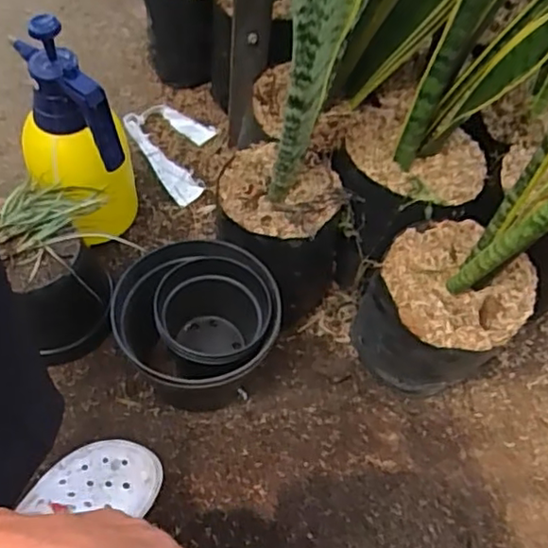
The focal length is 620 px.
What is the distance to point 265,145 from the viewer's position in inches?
29.54

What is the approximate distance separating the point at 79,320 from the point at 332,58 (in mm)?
421

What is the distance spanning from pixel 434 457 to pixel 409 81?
1.476 ft

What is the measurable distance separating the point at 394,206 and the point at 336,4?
0.830ft

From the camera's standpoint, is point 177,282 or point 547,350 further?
point 547,350

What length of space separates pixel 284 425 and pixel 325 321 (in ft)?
0.504

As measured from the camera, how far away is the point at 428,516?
25.53 inches

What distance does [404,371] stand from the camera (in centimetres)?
69.3

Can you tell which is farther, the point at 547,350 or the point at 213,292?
the point at 547,350

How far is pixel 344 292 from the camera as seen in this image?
817 mm

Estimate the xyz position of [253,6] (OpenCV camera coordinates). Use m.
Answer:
(-0.027, -0.318, 0.767)

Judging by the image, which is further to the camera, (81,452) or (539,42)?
(81,452)

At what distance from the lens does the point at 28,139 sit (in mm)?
727

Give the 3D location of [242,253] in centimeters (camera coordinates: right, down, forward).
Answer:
(-3.6, -2.1, 68.5)

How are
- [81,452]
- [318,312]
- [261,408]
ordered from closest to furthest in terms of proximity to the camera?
[81,452] < [261,408] < [318,312]

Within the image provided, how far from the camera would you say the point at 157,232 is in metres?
0.888

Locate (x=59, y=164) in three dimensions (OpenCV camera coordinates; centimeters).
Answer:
(-25.5, -12.9, 72.2)

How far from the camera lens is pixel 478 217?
69.2cm

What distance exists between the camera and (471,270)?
620 mm

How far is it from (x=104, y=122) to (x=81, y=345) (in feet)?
0.890

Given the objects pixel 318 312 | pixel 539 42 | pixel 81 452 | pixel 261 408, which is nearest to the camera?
pixel 539 42

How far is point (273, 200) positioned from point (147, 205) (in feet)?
0.914

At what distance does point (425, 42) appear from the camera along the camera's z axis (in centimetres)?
76.8
